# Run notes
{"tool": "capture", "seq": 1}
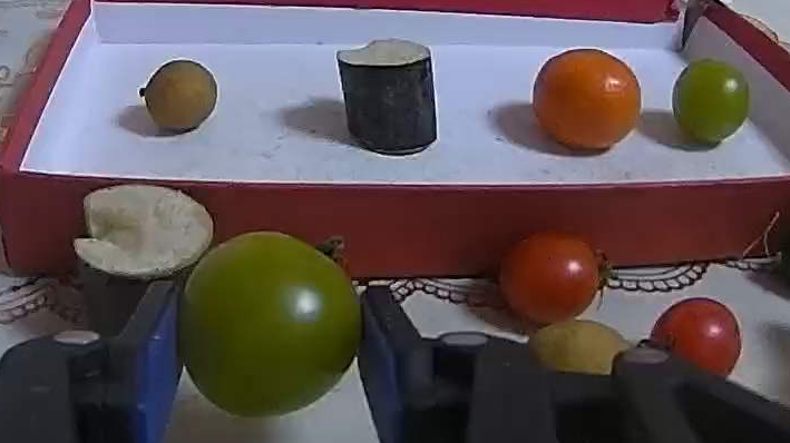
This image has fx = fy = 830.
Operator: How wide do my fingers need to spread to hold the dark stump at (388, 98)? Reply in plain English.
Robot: The dark stump at (388, 98) is approximately 33 mm in width.
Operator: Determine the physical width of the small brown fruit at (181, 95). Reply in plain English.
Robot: To grasp the small brown fruit at (181, 95), the gripper must open about 28 mm.
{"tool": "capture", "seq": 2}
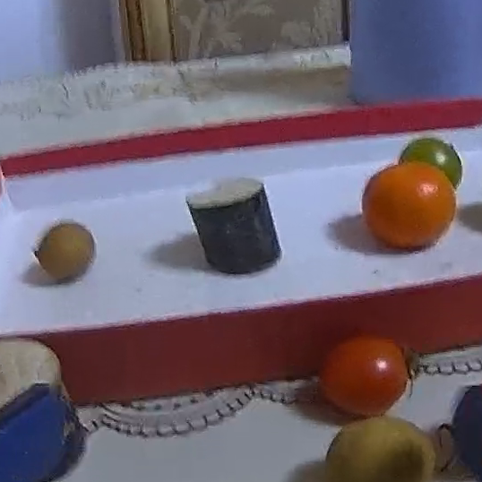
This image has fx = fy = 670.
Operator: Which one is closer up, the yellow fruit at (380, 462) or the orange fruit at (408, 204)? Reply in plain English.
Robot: Out of the yellow fruit at (380, 462) and the orange fruit at (408, 204), closest to the camera is the yellow fruit.
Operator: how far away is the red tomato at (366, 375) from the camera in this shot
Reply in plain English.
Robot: In this image, the depth of the red tomato at (366, 375) is roughly 200 mm.
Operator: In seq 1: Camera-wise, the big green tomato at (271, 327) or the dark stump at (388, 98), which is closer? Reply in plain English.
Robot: Of the big green tomato at (271, 327) and the dark stump at (388, 98), the one in front from the camera's view is the big green tomato.
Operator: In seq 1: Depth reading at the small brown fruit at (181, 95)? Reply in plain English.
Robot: Along the camera's viewing axis, the small brown fruit at (181, 95) is 299 mm out.
